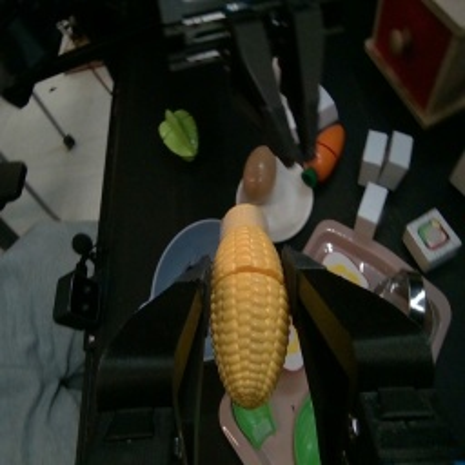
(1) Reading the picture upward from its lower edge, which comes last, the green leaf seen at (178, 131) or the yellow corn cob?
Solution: The green leaf
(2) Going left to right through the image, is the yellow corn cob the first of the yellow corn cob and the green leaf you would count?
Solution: No
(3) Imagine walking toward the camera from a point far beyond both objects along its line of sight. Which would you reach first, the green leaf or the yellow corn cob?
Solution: The green leaf
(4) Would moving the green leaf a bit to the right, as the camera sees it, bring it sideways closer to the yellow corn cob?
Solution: Yes
